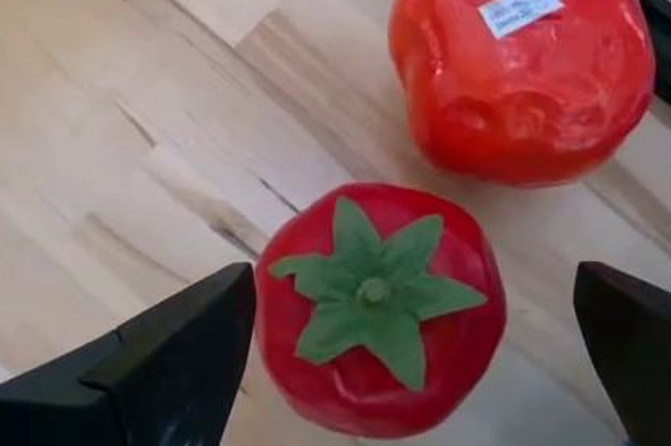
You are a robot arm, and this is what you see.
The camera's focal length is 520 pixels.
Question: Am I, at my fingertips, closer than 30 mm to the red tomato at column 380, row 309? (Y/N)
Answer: Y

